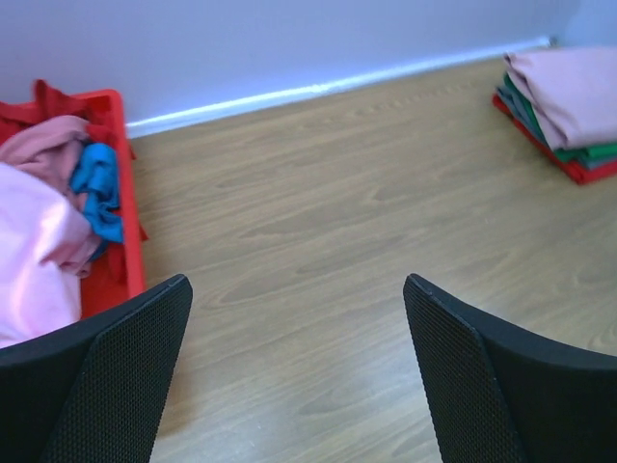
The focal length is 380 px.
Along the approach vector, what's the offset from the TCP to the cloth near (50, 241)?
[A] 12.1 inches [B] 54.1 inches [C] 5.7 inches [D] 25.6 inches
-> [C] 5.7 inches
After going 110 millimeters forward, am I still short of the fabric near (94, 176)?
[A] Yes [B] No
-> [A] Yes
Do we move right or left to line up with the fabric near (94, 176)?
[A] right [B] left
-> [B] left
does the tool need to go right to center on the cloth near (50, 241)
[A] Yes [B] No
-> [B] No
